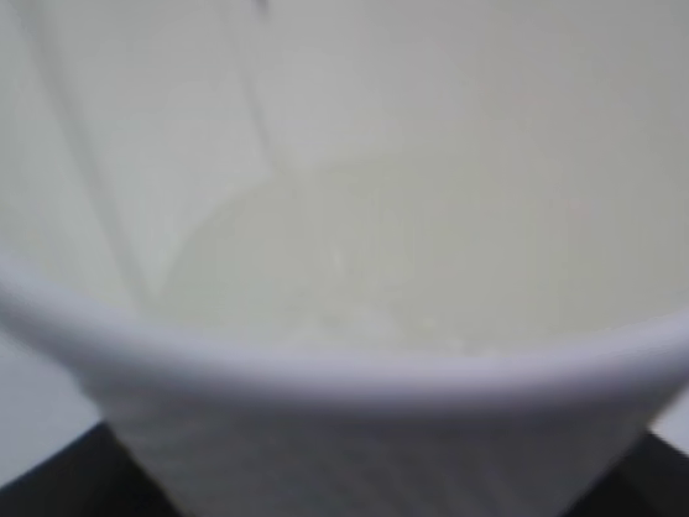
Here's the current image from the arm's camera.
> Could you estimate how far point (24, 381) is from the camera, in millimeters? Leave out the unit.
378
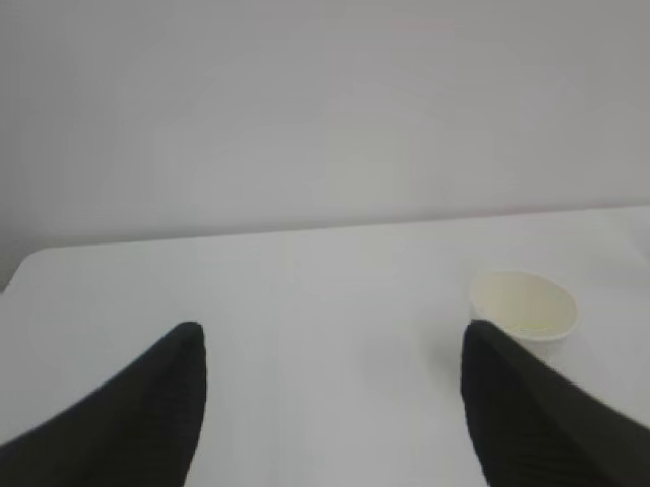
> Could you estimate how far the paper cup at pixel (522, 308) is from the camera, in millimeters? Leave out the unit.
472
